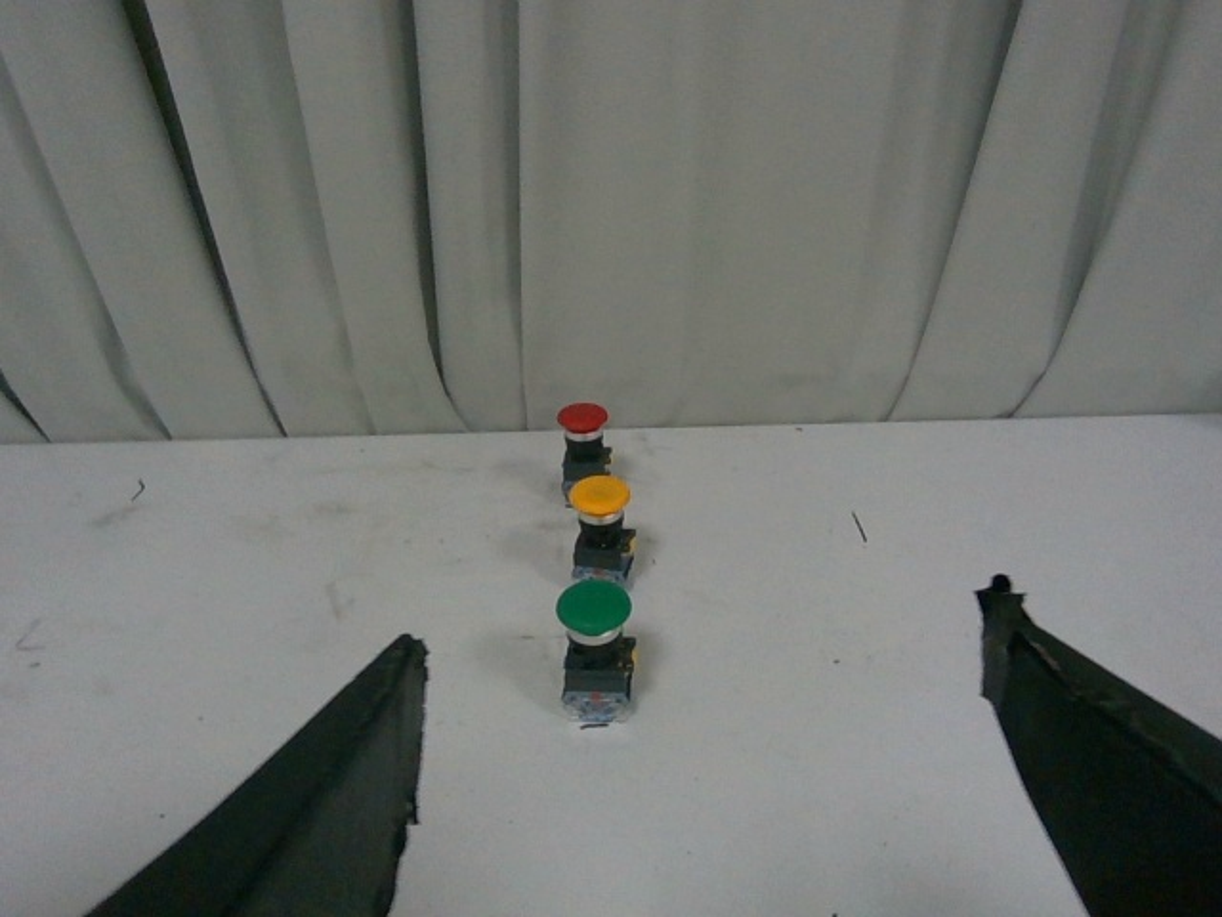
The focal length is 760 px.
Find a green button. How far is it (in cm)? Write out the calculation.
Location: (592, 606)
Opposite edges: (556, 608), (631, 608)
Apparent size = 631 − 556 = 75 px
Physical size ≈ 3.8 cm
Distance from the camera = focal length × physical size ÷ apparent size = 760 × 3.8 ÷ 75 = 38.5 cm
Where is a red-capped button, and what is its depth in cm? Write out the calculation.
Location: (583, 419)
Opposite edges: (558, 419), (606, 419)
Apparent size = 606 − 558 = 48 px
Physical size ≈ 3.6 cm
Distance from the camera = focal length × physical size ÷ apparent size = 760 × 3.6 ÷ 48 = 57.0 cm
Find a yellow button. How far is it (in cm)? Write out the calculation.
Location: (600, 495)
Opposite edges: (569, 496), (629, 496)
Apparent size = 629 − 569 = 60 px
Physical size ≈ 3.8 cm
Distance from the camera = focal length × physical size ÷ apparent size = 760 × 3.8 ÷ 60 = 48.1 cm
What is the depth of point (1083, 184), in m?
0.573
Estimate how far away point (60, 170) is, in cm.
56.6
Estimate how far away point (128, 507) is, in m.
0.625
